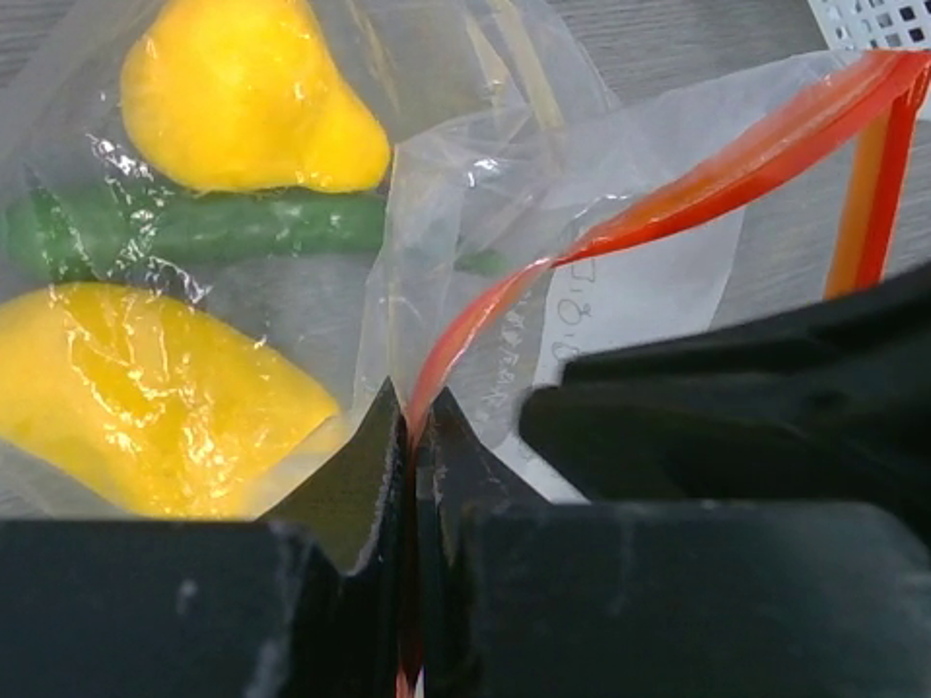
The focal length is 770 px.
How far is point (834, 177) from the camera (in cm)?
39.8
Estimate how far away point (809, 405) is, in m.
0.113
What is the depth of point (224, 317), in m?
0.274
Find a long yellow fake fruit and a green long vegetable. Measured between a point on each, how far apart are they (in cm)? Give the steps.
Long yellow fake fruit: pixel (164, 409), depth: about 24.6 cm
Green long vegetable: pixel (86, 234), depth: about 25.7 cm
Gap across the image: about 6.5 cm
Depth gap = 25.7 - 24.6 = 1.1 cm
Total distance = sqrt(gap across the image^2 + depth gap^2) = sqrt(6.5^2 + 1.1^2) = 6.6 cm
